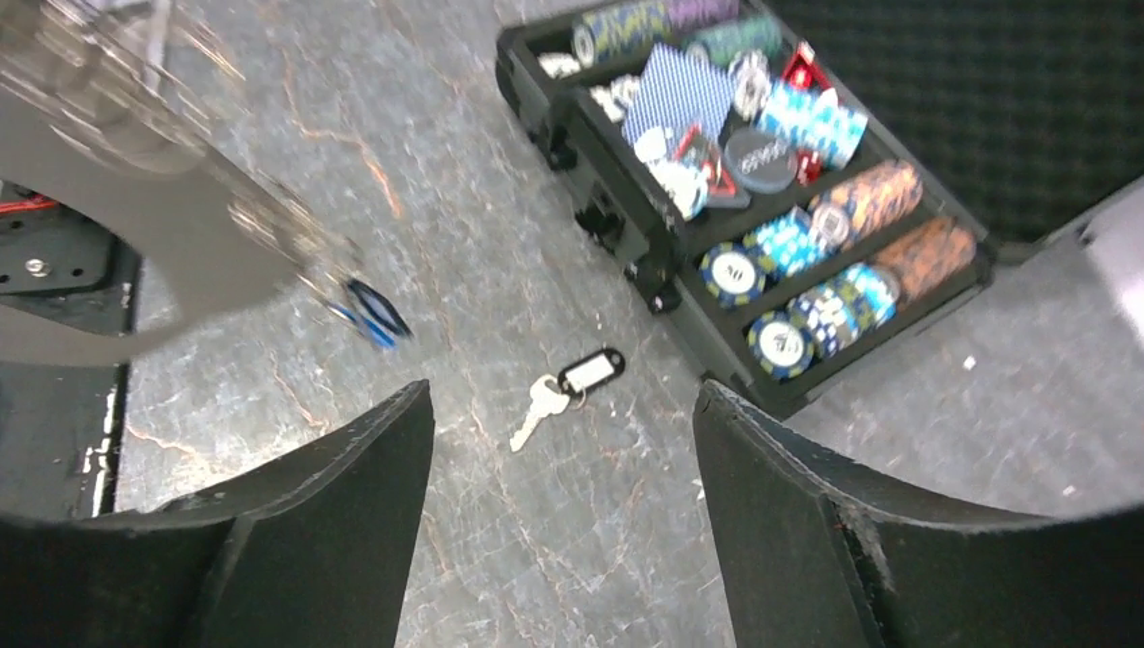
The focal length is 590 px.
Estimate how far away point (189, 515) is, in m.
0.07
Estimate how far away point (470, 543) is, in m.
0.33
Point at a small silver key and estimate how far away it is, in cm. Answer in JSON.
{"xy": [549, 401], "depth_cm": 36.7}
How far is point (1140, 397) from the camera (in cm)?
41.5
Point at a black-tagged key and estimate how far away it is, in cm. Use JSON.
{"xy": [594, 370], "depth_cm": 37.6}
